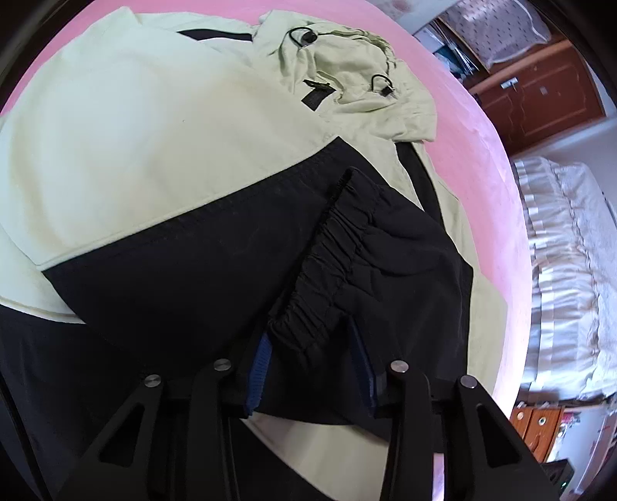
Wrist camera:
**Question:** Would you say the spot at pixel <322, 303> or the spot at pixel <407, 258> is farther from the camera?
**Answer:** spot at pixel <407, 258>

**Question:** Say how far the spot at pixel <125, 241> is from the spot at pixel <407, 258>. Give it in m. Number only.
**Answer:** 0.172

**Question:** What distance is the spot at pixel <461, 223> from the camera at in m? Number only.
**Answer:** 0.230

